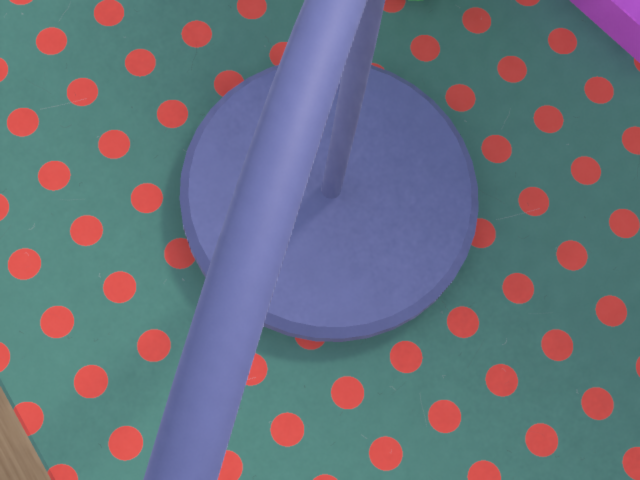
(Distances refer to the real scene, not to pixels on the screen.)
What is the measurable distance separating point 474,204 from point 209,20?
0.193 meters

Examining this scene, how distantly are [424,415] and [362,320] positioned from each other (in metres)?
0.061

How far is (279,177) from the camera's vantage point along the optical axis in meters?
0.179

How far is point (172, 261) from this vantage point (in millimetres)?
604

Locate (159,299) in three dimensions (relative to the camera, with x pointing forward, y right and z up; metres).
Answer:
(0.597, -0.087, -0.032)

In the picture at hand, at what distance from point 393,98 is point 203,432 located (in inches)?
18.63

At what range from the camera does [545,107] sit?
2.133 feet

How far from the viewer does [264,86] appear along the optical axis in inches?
24.47

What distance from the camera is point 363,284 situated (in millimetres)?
589

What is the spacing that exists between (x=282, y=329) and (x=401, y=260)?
75mm

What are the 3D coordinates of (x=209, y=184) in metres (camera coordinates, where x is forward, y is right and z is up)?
(0.601, -0.061, 0.030)

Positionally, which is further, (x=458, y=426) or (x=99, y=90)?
(x=99, y=90)

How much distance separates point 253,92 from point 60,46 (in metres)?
0.120

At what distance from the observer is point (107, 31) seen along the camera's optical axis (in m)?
0.645

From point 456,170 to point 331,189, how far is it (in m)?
0.075

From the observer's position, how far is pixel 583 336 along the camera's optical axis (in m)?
0.607

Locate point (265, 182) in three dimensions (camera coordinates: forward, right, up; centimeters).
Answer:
(17.9, -0.9, 0.9)

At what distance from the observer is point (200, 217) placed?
594 millimetres

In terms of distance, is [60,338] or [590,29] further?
[590,29]

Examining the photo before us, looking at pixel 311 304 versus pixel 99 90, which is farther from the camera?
pixel 99 90

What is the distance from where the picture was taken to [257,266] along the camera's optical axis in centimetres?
17.4
